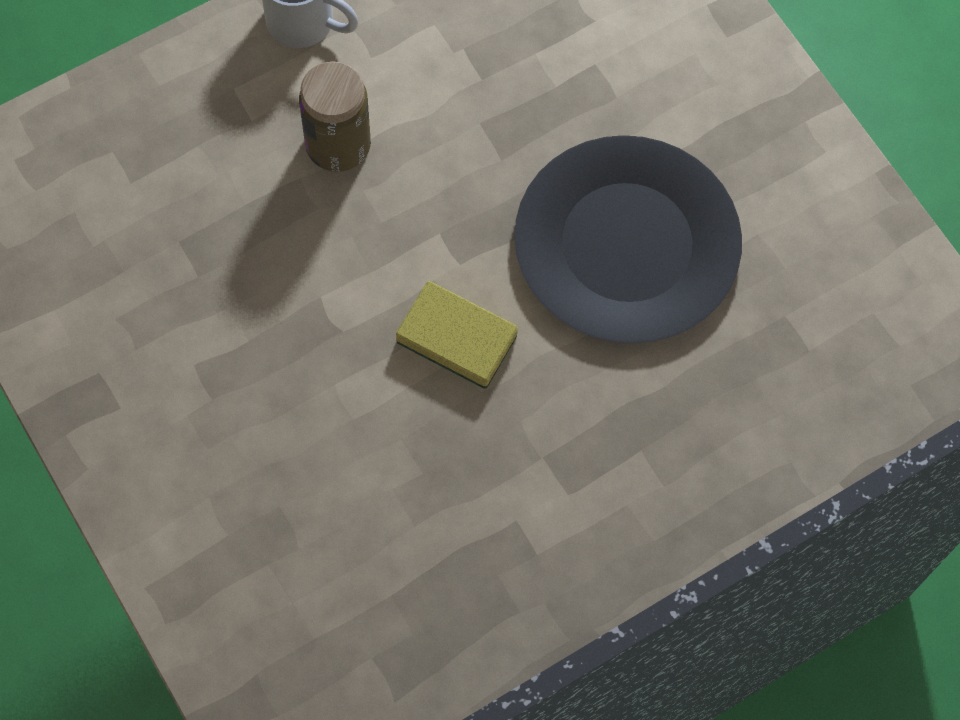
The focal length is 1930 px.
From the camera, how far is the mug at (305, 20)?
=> about 6.6 feet
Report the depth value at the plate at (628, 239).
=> about 6.5 feet
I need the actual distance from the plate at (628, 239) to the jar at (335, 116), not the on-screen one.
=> about 1.1 feet
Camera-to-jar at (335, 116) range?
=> about 6.2 feet
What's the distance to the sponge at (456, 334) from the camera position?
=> about 6.3 feet
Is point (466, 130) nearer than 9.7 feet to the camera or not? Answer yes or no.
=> yes
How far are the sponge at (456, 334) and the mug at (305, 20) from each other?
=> about 1.2 feet
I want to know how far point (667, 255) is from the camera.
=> about 6.4 feet
